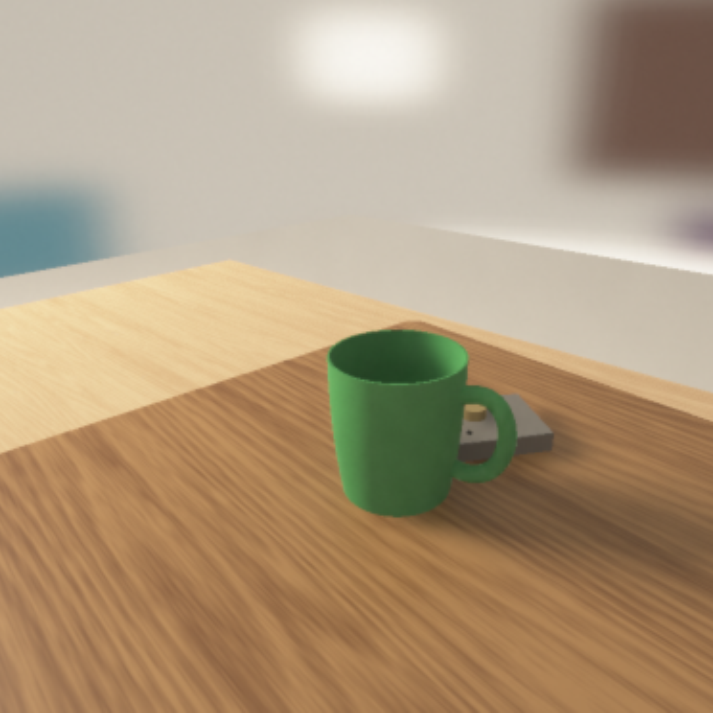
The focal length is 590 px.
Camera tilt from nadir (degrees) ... 67
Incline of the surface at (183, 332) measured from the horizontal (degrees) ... 0
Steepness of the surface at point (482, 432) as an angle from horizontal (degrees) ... 2
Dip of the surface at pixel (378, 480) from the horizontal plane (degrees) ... 84
